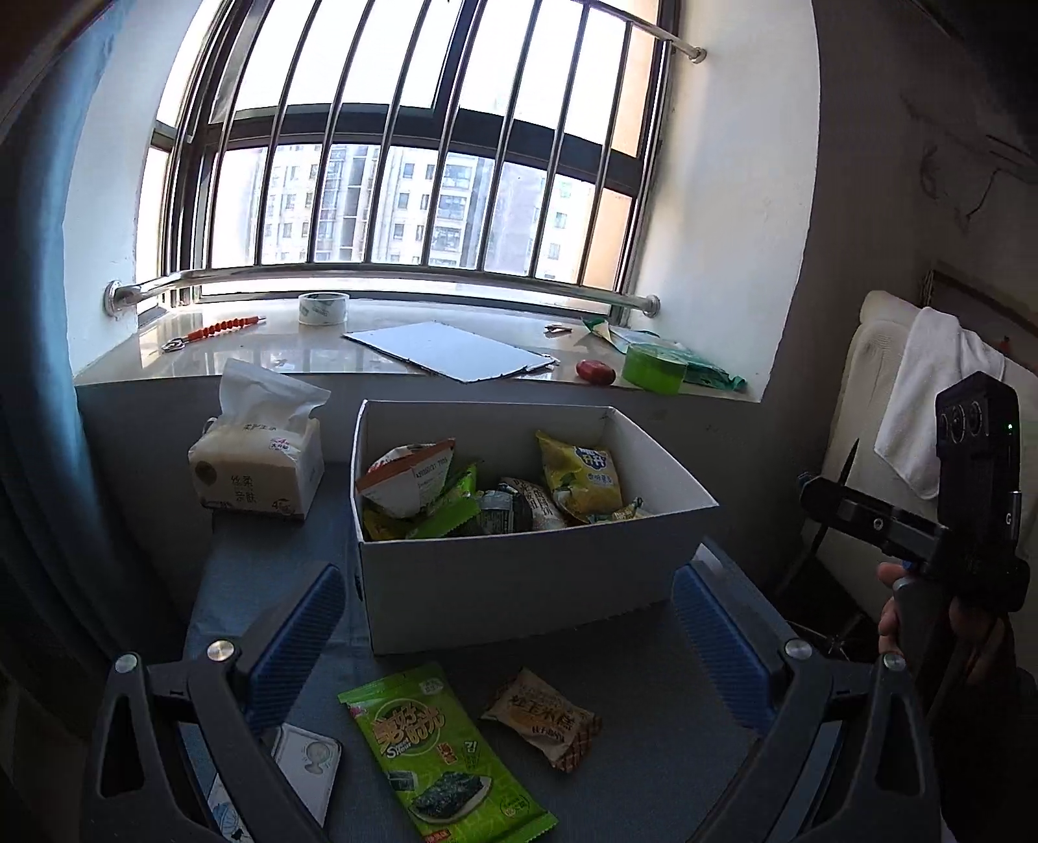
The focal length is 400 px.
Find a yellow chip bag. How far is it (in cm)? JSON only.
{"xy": [580, 476], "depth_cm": 40.8}
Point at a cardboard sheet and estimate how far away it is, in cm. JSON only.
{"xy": [448, 350], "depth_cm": 55.3}
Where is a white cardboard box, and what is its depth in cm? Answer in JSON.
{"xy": [519, 576], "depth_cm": 25.8}
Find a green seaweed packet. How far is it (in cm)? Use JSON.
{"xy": [441, 752], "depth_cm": 19.4}
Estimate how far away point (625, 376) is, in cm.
60.9
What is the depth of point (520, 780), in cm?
19.3
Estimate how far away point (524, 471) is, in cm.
46.3
